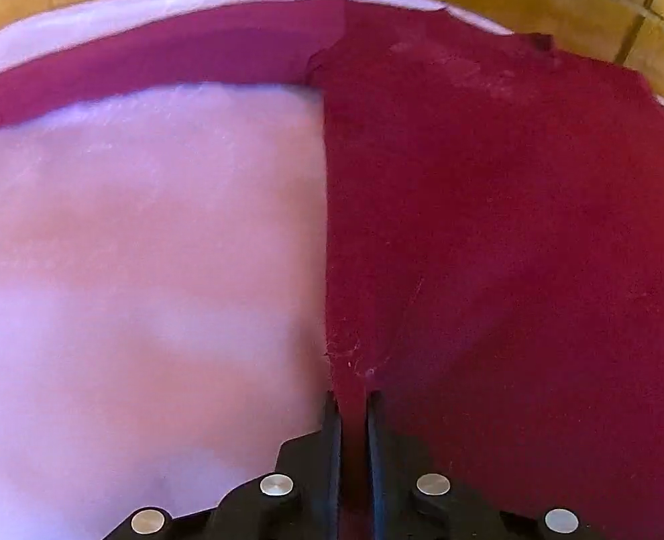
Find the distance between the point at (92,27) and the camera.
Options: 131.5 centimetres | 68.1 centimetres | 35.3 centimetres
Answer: 35.3 centimetres
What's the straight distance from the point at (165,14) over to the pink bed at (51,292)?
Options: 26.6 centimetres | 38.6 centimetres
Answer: 38.6 centimetres
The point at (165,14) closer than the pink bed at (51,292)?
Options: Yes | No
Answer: No
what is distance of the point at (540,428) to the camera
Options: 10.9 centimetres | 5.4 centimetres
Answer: 10.9 centimetres
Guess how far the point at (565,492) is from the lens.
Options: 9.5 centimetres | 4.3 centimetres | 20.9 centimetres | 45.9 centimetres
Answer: 9.5 centimetres
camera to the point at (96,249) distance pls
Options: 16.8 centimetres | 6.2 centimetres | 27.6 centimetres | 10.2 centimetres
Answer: 16.8 centimetres
